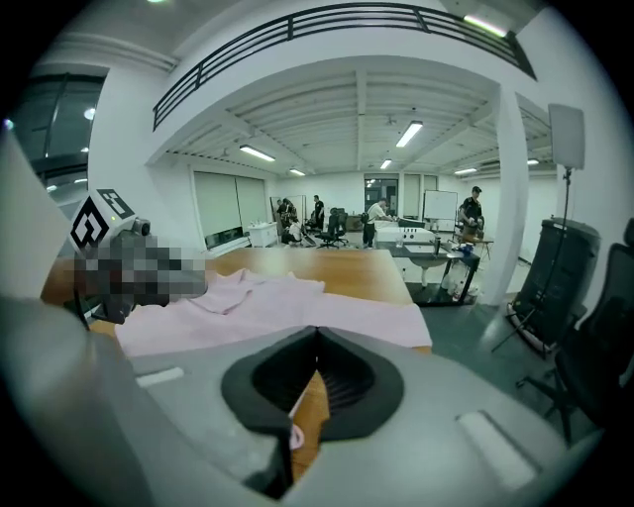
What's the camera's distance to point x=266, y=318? It's 32.7 centimetres away.
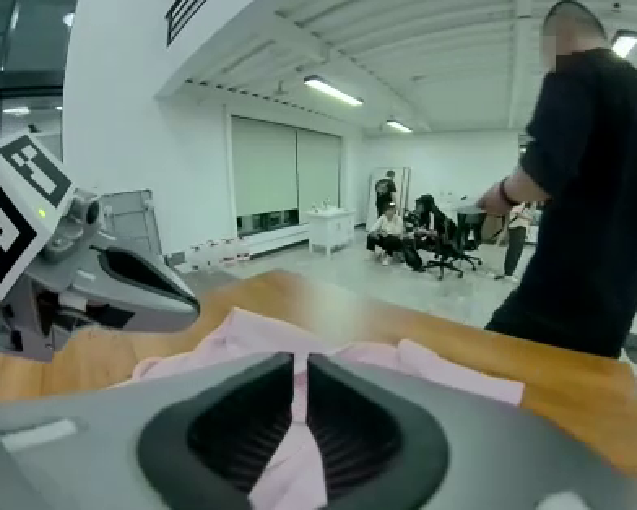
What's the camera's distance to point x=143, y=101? It's 238.4 centimetres away.
